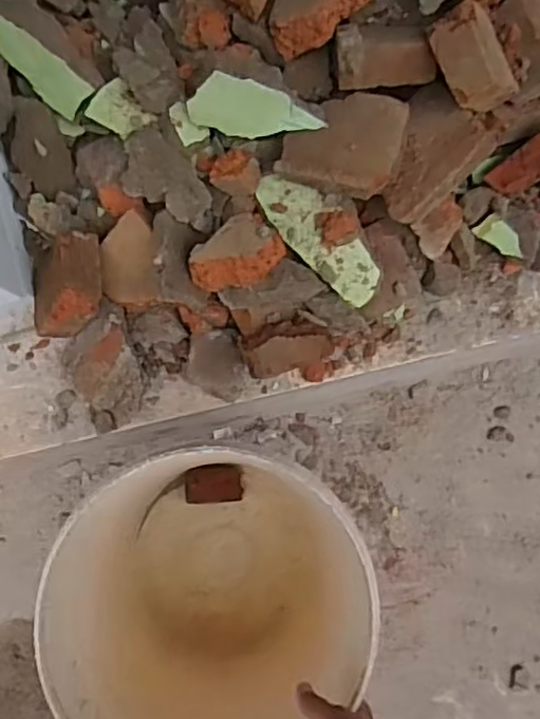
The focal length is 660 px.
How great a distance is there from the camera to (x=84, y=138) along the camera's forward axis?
82.5 centimetres

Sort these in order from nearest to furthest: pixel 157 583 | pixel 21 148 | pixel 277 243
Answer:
pixel 277 243 → pixel 21 148 → pixel 157 583

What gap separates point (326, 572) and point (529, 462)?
35.1cm

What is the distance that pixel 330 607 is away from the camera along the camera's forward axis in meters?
0.910

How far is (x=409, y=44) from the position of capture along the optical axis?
67.2 cm

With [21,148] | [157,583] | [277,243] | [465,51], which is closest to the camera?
[465,51]

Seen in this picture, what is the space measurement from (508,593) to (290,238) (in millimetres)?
633

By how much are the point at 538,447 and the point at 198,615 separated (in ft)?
1.815

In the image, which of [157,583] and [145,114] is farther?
[157,583]

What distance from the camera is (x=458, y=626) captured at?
984 mm

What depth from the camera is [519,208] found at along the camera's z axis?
2.818ft

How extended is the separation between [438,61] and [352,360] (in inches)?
14.23

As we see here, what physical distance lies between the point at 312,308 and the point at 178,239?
17.6 cm

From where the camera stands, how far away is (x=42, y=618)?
60.3 centimetres

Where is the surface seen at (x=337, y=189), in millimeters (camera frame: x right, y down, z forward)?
(73, -185, 710)

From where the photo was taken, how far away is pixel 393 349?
0.851m

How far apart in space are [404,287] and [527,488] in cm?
40.9

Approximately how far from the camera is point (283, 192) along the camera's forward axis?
761 millimetres

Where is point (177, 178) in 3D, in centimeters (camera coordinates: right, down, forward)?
(-10.7, -20.8, 74.8)

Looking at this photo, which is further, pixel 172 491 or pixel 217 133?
pixel 172 491

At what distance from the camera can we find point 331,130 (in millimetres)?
702

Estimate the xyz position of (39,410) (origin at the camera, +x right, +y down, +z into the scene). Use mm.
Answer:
(-292, 64, 834)

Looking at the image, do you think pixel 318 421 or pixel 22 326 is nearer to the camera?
pixel 22 326
